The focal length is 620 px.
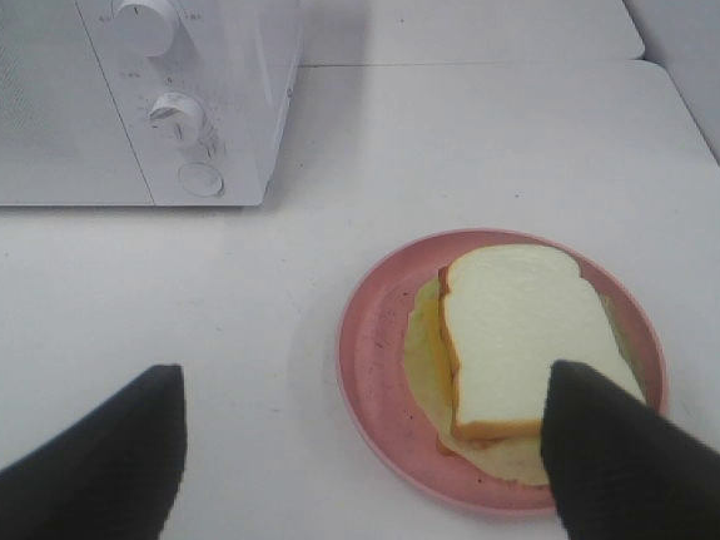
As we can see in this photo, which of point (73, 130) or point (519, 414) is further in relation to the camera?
point (73, 130)

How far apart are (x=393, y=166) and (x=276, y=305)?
0.185 m

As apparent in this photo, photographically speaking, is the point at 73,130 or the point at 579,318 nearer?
the point at 579,318

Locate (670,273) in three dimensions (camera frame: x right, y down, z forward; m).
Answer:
(0.233, 0.003, 0.472)

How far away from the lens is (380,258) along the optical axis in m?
0.497

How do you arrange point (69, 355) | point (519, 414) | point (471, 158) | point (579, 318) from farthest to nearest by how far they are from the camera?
1. point (471, 158)
2. point (69, 355)
3. point (579, 318)
4. point (519, 414)

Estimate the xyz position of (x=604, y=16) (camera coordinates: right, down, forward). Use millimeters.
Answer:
(287, -298, 729)

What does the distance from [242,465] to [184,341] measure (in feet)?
0.357

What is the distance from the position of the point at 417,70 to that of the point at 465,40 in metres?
0.082

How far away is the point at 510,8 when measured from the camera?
0.753 meters

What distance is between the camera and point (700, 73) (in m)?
0.593

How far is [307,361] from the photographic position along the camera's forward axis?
17.26 inches

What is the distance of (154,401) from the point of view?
103 mm

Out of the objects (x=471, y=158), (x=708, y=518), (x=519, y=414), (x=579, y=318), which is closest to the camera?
(x=708, y=518)

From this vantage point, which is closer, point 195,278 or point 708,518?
point 708,518

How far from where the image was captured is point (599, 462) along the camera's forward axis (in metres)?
0.099

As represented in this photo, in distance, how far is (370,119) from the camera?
62.3cm

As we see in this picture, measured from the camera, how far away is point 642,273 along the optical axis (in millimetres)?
473

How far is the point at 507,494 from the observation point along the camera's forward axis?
14.44 inches

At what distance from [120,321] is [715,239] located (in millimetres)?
462

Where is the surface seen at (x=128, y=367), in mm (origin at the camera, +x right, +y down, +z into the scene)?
(-162, 68, 444)

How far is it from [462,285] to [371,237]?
124mm

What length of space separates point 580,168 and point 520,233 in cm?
13.6
